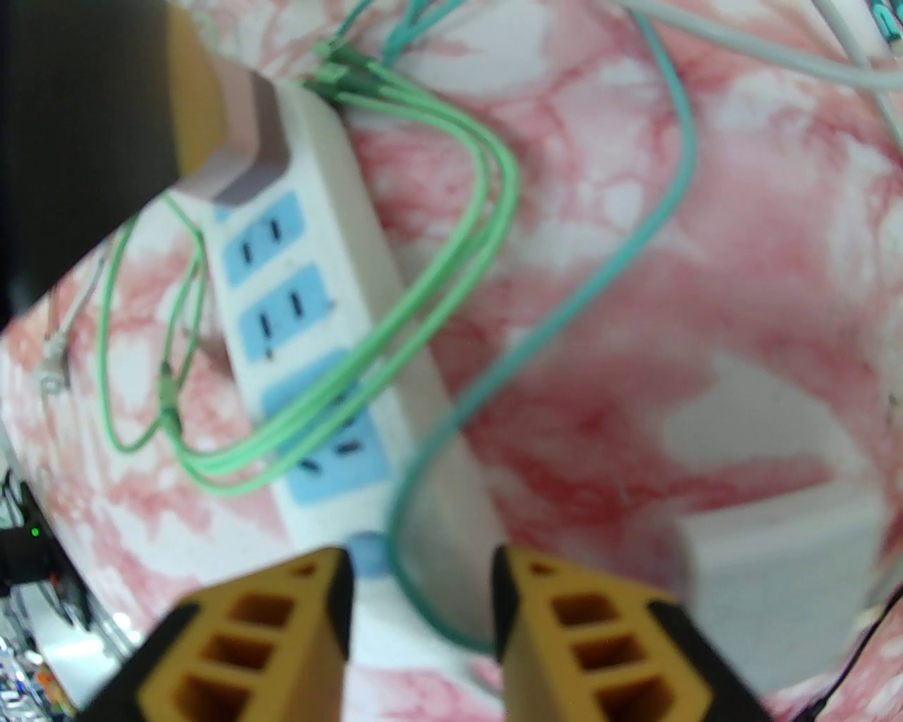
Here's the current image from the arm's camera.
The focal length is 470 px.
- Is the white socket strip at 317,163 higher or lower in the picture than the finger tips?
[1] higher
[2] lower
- [1] higher
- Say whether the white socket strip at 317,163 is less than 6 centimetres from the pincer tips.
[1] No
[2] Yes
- [1] No
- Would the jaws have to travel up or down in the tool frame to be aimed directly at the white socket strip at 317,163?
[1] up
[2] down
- [1] up
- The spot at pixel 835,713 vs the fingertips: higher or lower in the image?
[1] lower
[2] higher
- [1] lower
